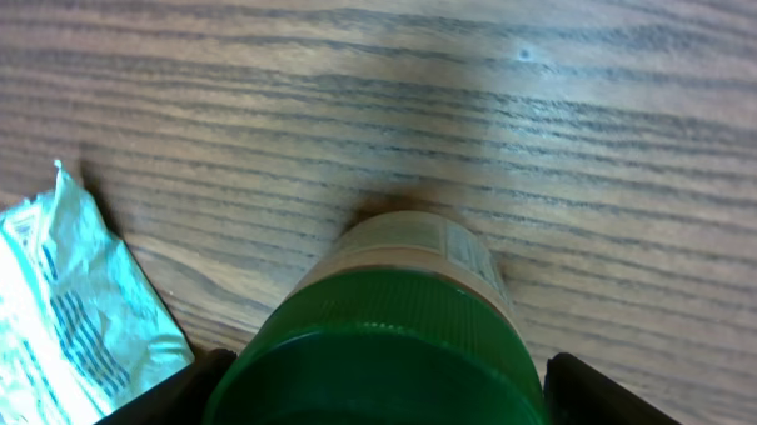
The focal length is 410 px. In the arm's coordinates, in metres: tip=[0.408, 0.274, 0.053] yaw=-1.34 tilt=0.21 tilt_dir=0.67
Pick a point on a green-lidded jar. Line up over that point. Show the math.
Green-lidded jar: pixel (383, 364)
Going straight down, the gripper lands at: (410, 280)
Error right in the picture ~ 0.001 m
Error up in the picture ~ 0.018 m (measured parallel to the ground, though from here the point appears below the landing spot)
Picture right, in the arm's axes = (cos(yaw), sin(yaw)) = (cos(-1.34), sin(-1.34)) = (0.229, -0.973)
Picture up, in the arm's axes = (-sin(yaw), cos(yaw)) = (0.973, 0.229)
Move = error right * picture right + error up * picture up = 0.001 * (0.229, -0.973) + 0.018 * (0.973, 0.229) = (0.018, 0.003) m
Target = tip + move = (0.408, 0.274) + (0.018, 0.003) = (0.426, 0.277) m
Length of the move = sqrt(0.018**2 + 0.003**2) = 0.018 m
Already lined up (within 0.02 m)? 0.018 < 0.02, so yes
